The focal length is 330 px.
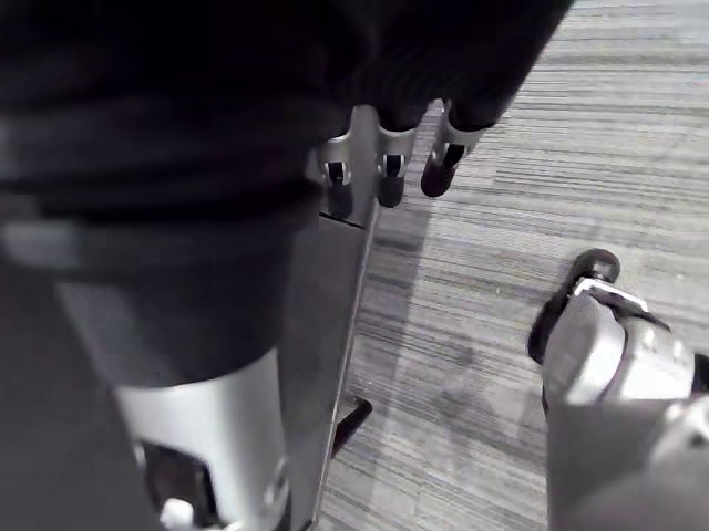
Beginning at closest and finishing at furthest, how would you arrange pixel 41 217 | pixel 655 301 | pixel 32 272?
1. pixel 41 217
2. pixel 32 272
3. pixel 655 301

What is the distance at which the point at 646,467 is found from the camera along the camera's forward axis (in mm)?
139

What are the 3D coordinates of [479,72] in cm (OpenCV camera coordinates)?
(2.7, -4.2, 6.9)

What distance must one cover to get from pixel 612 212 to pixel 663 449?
0.473 metres

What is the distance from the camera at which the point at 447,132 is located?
0.392ft

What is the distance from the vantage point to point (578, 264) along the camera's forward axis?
0.499 metres

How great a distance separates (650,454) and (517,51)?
0.559 ft

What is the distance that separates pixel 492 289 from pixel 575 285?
4.71 inches

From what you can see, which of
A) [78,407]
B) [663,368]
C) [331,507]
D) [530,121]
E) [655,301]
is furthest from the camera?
[331,507]

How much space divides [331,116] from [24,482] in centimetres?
16.9

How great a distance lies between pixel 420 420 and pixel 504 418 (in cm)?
14.6

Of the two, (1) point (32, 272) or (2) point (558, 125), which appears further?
(2) point (558, 125)

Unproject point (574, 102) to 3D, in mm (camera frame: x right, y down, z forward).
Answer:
(352, -269, 518)

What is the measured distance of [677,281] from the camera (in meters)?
0.460

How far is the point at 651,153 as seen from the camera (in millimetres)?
475

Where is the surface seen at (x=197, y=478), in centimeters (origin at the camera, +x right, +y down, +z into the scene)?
(-3.0, 4.1, 6.7)

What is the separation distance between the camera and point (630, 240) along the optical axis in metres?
0.484

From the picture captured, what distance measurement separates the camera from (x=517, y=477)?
1.807 feet

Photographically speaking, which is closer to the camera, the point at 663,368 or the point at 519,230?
the point at 663,368

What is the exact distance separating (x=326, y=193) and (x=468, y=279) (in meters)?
0.493

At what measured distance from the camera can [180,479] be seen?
0.066m

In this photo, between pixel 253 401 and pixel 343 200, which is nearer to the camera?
pixel 253 401

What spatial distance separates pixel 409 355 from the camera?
63.4cm
